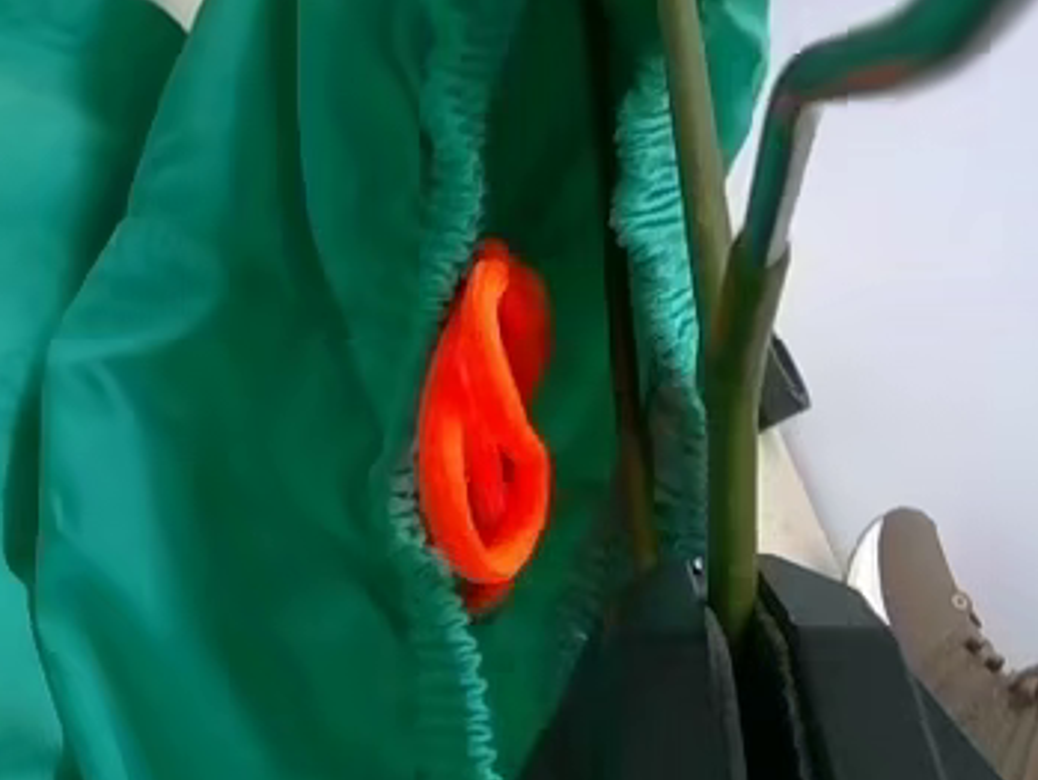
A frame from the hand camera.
Planning a pinch grasp on the small orange tag near (480, 451): how wide is it, in cm?
1.3 cm

The small orange tag near (480, 451) length, in cm?
4.4 cm

